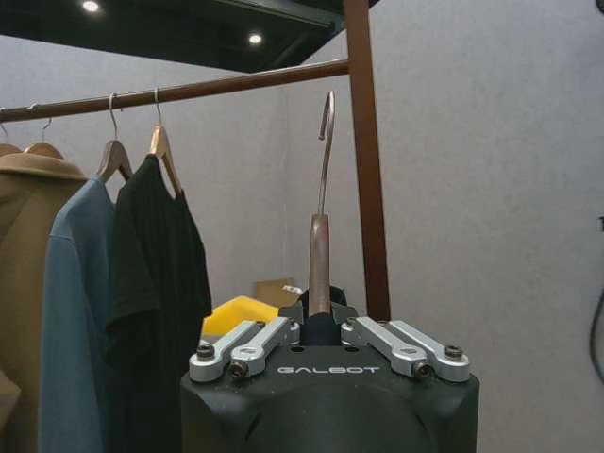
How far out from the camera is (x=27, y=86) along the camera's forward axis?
126.7 cm

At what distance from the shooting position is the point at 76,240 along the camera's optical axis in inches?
17.99

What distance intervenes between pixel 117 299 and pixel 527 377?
0.92 meters

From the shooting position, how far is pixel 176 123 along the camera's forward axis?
157.3 cm

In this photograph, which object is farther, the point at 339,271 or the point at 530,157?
the point at 339,271

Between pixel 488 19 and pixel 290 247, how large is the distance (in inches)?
38.31

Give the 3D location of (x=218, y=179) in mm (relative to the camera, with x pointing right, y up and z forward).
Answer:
(-335, 208, 1571)

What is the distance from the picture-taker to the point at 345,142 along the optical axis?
144.1 cm

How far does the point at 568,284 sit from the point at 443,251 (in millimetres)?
300

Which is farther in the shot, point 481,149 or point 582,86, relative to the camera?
point 481,149

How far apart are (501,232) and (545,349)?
11.08 inches

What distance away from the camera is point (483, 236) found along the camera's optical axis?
0.93m

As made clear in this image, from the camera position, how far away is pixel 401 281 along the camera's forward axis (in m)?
1.12

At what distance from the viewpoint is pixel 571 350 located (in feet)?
2.59

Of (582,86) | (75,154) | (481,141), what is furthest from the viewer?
(75,154)

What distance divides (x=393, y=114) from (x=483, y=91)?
0.27 m

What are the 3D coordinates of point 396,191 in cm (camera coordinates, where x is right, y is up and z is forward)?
(30.2, 11.4, 112.2)

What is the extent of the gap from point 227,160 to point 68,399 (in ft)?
4.01

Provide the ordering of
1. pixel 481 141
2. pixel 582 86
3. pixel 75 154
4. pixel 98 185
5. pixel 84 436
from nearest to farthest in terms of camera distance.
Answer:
1. pixel 84 436
2. pixel 98 185
3. pixel 582 86
4. pixel 481 141
5. pixel 75 154

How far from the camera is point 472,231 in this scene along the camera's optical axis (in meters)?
0.95

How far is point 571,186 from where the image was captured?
30.41 inches

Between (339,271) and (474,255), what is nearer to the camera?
(474,255)

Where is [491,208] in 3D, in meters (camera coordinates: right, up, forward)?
(0.478, 0.050, 0.905)
